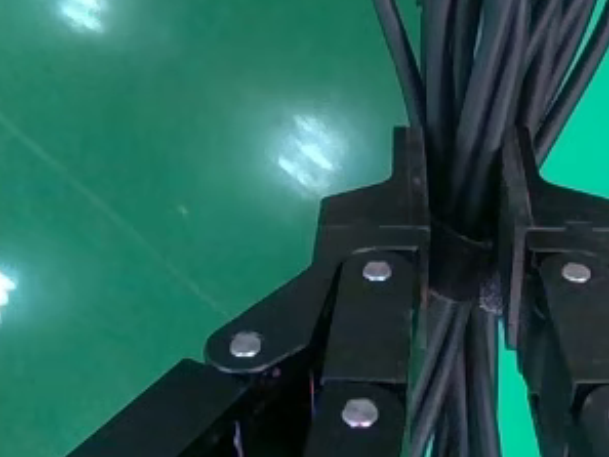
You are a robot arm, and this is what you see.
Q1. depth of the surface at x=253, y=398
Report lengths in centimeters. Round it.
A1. It's 11 centimeters away.

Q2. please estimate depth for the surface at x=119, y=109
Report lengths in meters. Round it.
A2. Depth: 0.54 meters.

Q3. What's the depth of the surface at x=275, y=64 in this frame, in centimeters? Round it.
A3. Roughly 47 centimeters.

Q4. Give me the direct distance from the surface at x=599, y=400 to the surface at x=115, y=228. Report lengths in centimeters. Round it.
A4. About 48 centimeters apart.

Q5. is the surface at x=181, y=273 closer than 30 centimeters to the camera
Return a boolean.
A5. False

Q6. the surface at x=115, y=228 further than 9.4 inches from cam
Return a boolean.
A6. True

